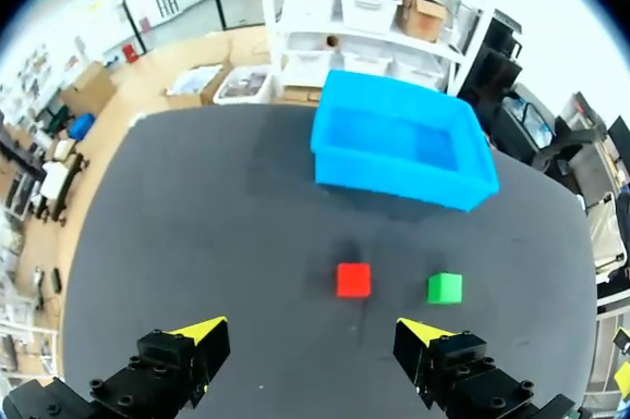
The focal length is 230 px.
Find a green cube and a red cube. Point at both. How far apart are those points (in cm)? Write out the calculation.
Green cube: at (444, 287), depth ≈ 21.0 cm
Red cube: at (353, 280), depth ≈ 21.4 cm
Offset in the image plane ≈ 10.1 cm
Depth offset = 21.4 - 21.0 = 0.4 cm
Total distance = √(offset in the image plane² + depth offset²) = √(10.1² + 0.4²) = 10.1 cm
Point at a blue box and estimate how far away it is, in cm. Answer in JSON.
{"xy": [388, 177], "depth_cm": 24.3}
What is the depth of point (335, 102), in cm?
31.6
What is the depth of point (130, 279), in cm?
23.4
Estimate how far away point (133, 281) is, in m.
0.233
